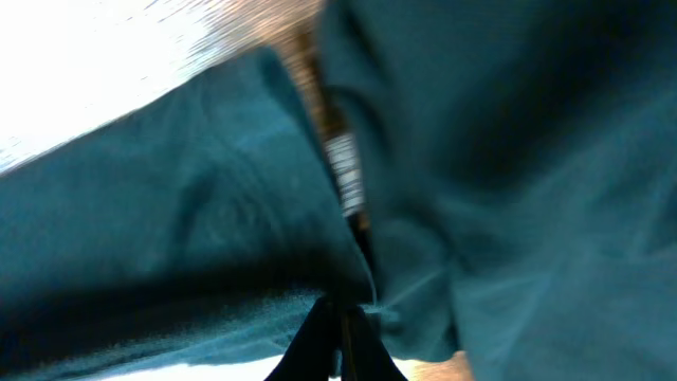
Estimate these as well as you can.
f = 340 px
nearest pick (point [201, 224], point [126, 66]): point [126, 66]
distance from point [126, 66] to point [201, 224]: 6.9 centimetres
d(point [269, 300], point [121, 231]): 7.4 centimetres
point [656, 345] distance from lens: 18.6 centimetres
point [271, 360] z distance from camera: 20.5 centimetres
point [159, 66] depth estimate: 11.6 centimetres
